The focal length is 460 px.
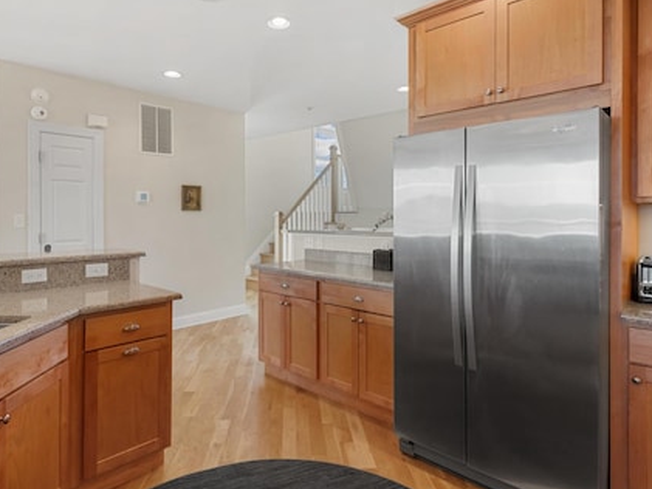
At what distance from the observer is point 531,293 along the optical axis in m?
2.08

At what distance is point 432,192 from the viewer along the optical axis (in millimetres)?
2353

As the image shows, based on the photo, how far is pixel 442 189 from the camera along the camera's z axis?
2319 millimetres

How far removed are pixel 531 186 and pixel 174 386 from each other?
284cm

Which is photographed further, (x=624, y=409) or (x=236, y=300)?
(x=236, y=300)

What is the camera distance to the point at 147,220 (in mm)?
4917

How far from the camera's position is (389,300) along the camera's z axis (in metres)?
2.79

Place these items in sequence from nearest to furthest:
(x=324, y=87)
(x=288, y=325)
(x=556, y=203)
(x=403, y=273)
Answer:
1. (x=556, y=203)
2. (x=403, y=273)
3. (x=288, y=325)
4. (x=324, y=87)

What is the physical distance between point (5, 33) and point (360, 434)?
12.3 feet

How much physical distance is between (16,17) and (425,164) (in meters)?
2.89

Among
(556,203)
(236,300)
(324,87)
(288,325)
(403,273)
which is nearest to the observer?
(556,203)

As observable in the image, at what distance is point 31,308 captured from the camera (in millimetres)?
1895

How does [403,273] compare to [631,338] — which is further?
[403,273]

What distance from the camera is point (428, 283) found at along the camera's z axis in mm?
2390

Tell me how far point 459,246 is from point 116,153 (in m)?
3.79

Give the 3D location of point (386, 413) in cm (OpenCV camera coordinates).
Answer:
(36, 104, 289)

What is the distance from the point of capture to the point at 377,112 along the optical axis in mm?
5819

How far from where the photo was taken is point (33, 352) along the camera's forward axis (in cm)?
163

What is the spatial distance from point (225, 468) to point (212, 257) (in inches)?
137

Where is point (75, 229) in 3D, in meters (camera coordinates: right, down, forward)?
(-2.47, -0.15, 4.29)

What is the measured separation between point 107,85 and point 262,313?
2884 mm

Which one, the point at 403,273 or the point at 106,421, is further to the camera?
the point at 403,273

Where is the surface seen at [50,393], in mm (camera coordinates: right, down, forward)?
(-1103, 596, 1754)
